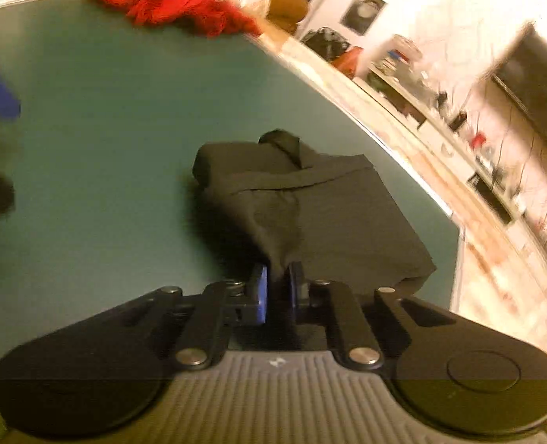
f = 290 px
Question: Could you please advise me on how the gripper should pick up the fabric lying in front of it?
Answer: Pinch a raised fold of the fabric gently between the fingers and lift slowly so that it doesn't slip.

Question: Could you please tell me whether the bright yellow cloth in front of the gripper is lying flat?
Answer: The cloth in front of the gripper is actually dark, not bright yellow, and it is partly bunched up.

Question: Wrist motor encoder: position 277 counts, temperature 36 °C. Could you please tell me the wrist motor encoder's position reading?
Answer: 277 counts

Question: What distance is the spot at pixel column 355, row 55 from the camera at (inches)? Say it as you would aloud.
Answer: eighty-two inches

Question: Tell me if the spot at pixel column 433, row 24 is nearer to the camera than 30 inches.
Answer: no

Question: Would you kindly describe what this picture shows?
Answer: A black gripper reaches towards a crumpled dark cloth on a green surface, with something red at the top and a blurry, cluttered background.

